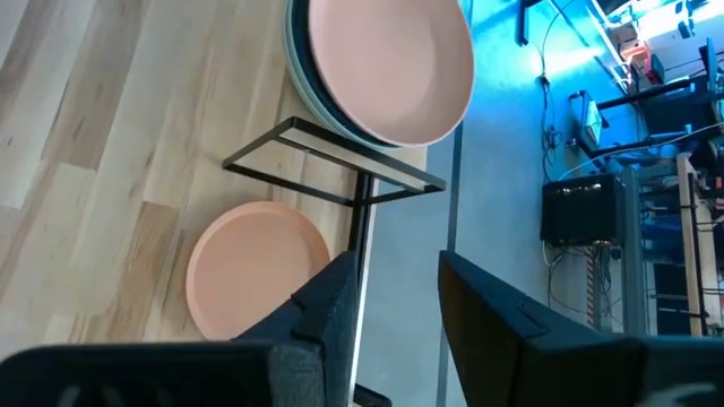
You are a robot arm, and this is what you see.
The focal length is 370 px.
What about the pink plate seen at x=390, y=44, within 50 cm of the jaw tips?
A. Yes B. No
A.

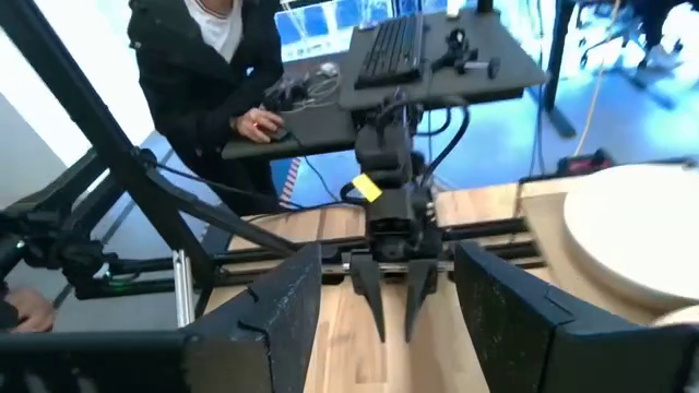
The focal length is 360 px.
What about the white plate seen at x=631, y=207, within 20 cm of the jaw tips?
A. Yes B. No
B.

